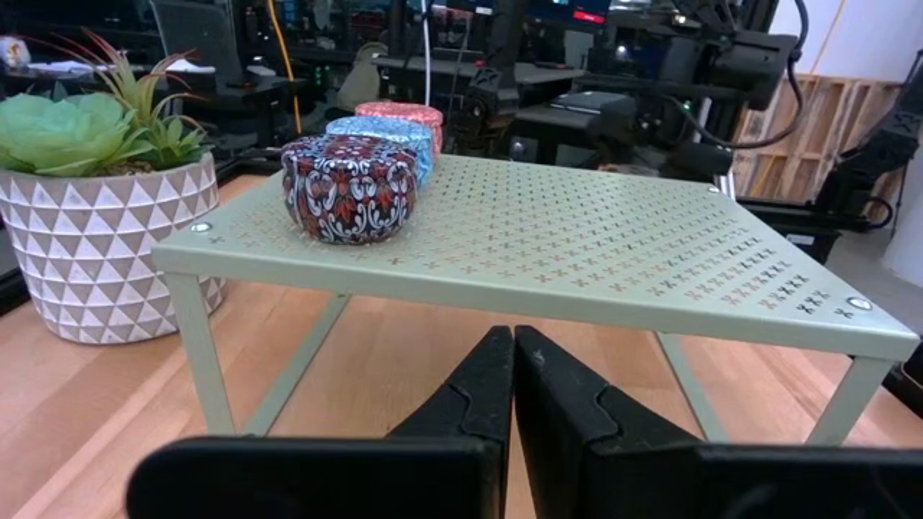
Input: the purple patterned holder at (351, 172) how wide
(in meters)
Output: 0.054 m
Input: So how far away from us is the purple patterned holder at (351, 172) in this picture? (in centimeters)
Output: 18.2 cm
